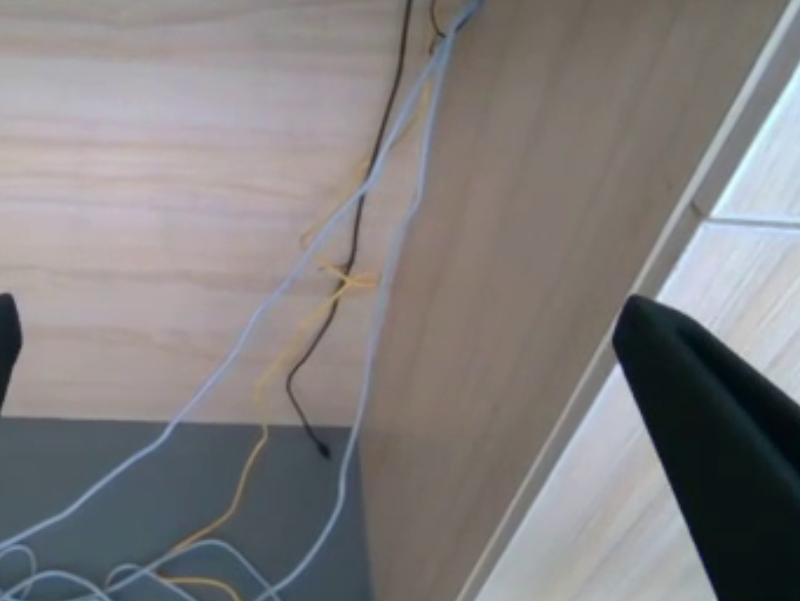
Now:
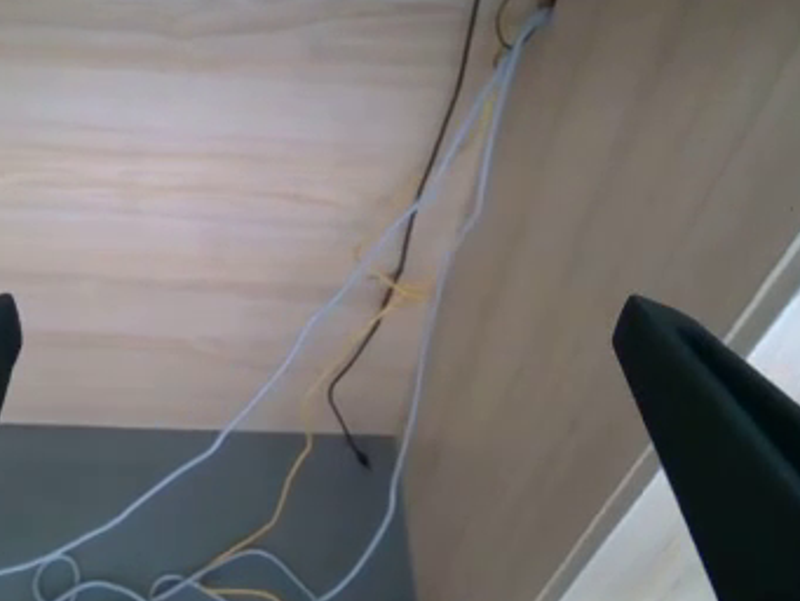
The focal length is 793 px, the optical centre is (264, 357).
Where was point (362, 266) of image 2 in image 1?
[307, 255]
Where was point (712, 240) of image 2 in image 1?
[608, 219]
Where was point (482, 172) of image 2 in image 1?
[426, 161]
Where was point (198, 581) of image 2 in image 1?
[153, 570]
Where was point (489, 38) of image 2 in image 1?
[424, 26]
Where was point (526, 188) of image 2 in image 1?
[462, 176]
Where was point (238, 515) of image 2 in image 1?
[196, 505]
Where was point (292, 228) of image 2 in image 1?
[242, 218]
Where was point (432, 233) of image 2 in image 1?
[382, 223]
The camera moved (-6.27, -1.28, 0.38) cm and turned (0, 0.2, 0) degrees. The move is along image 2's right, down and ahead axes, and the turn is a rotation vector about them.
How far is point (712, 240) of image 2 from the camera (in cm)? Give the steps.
Same point in image 1: (608, 219)
Lens distortion: small
With the camera's turn undone = (608, 219) rotated by (0, -0.2, 0) degrees = (605, 219)
Disparity in x = 605 − 712 = -107 px
Pixels from centre = 605 − 264 = 341 px
Depth = (focal length × move right − pixels from centre × move ahead) / disparity = (793 × (-6.27) − 341 × 0.38) / (-107) = (-4972.11 − 129.58) / (-107) = -5101.69 / (-107) = 47.7 cm
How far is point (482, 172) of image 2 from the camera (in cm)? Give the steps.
Same point in image 1: (426, 161)
Lens distortion: small
With the camera's turn undone = (426, 161) rotated by (0, -0.2, 0) degrees = (423, 161)
Disparity in x = 423 − 482 = -59 px
Pixels from centre = 423 − 264 = 159 px
Depth = (focal length × move right − pixels from centre × move ahead) / disparity = (793 × (-6.27) − 159 × 0.38) / (-59) = (-4972.11 − 60.42) / (-59) = -5032.53 / (-59) = 85.3 cm
